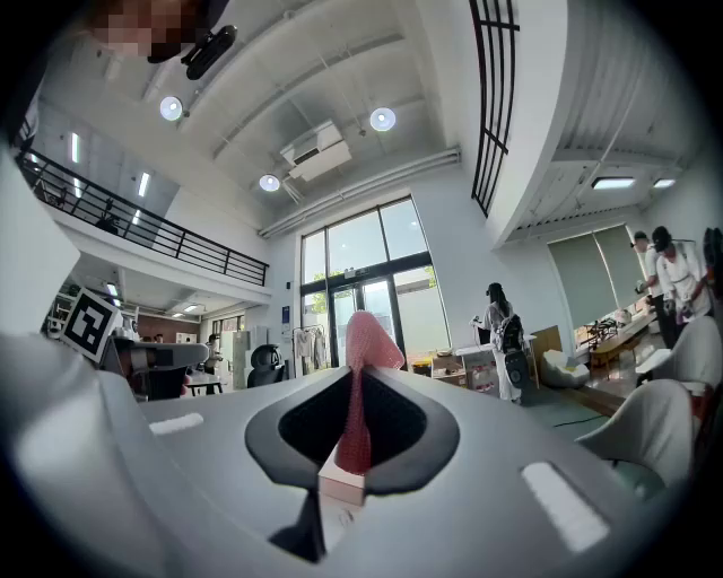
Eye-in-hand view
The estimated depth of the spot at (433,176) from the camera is 348.5 centimeters.
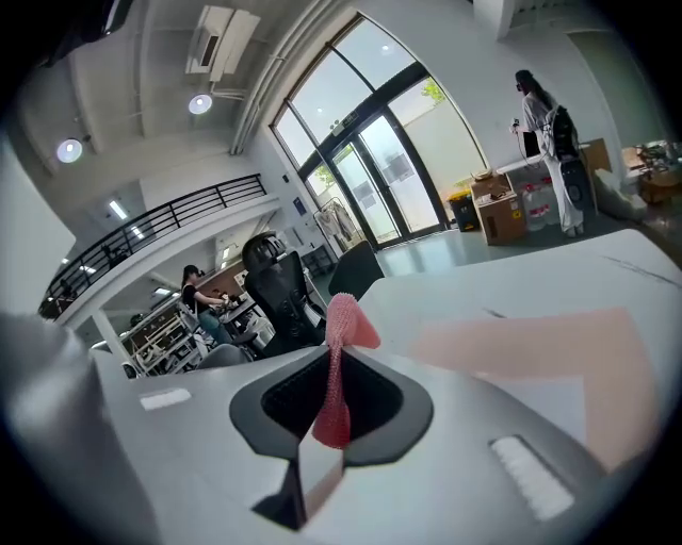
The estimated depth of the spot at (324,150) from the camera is 295.7 centimeters.
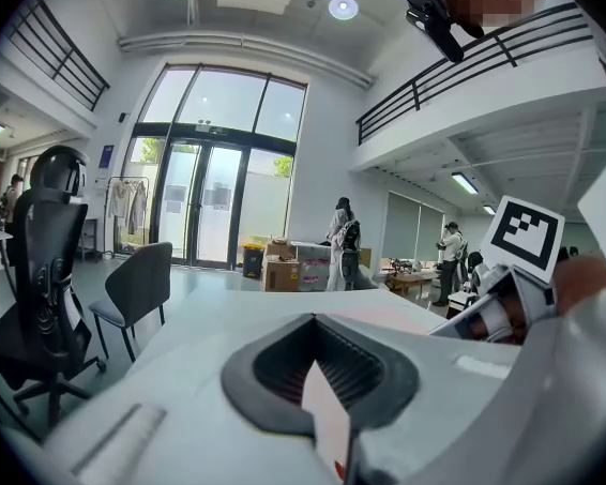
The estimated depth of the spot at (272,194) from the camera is 296.0 centimeters.
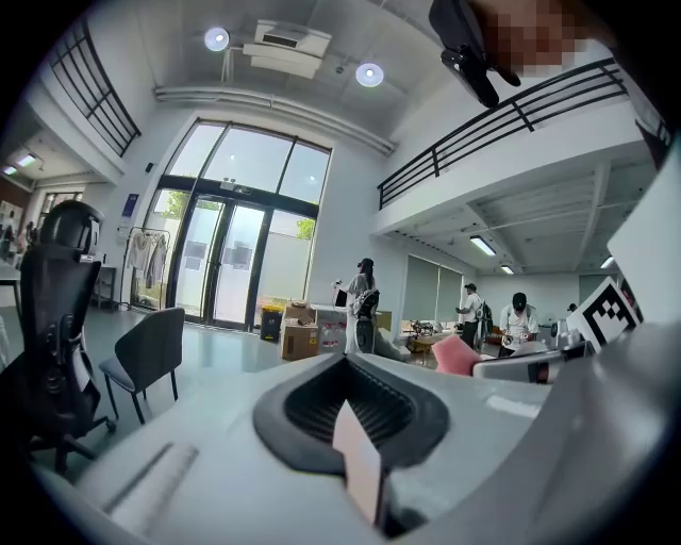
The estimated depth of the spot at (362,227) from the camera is 327.0 centimeters.
